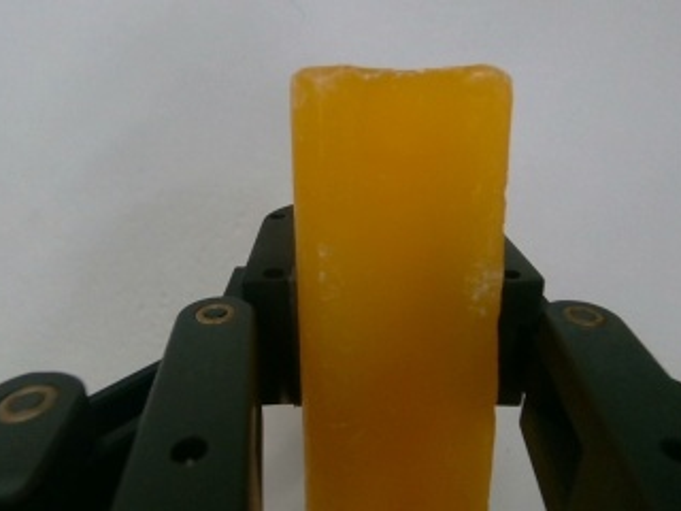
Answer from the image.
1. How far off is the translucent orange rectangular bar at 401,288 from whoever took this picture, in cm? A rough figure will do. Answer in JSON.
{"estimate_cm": 7}
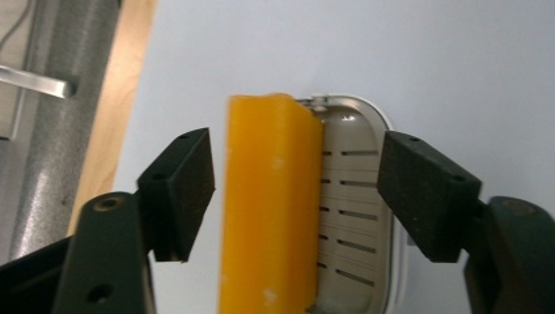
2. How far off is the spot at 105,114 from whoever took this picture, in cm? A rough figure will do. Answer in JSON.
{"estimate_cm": 29}
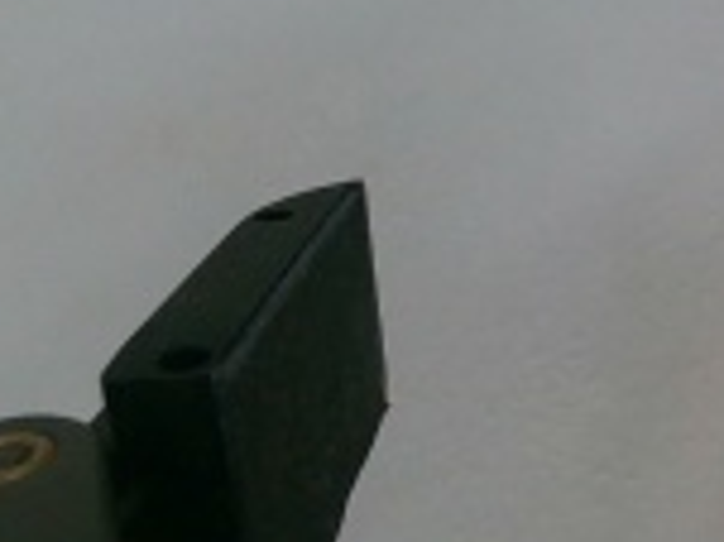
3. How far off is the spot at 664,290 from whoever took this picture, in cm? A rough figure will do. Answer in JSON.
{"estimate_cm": 21}
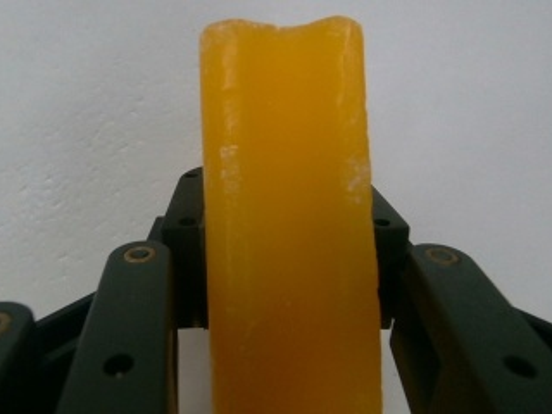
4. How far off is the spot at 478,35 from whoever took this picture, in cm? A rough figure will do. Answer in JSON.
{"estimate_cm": 14}
